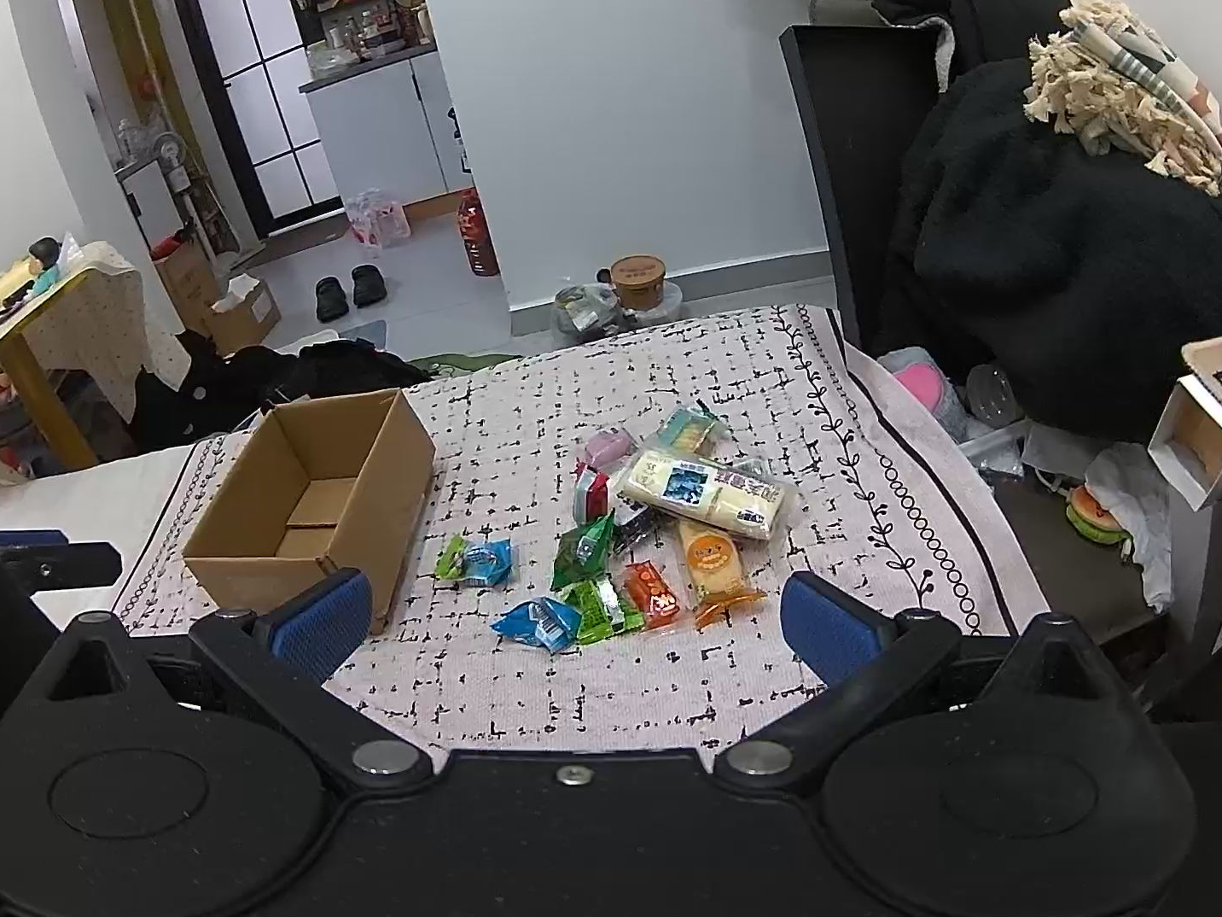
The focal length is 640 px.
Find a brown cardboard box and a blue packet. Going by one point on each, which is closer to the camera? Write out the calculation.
Brown cardboard box: pixel (326, 491), depth ≈ 61.7 cm
Blue packet: pixel (544, 622), depth ≈ 41.7 cm
Depths: 41.7 < 61.7
Closer to the camera: blue packet
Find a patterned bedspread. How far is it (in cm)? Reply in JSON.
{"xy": [899, 522], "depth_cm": 41.4}
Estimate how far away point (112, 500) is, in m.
0.70
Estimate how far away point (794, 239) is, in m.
1.59
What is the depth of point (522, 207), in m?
1.55
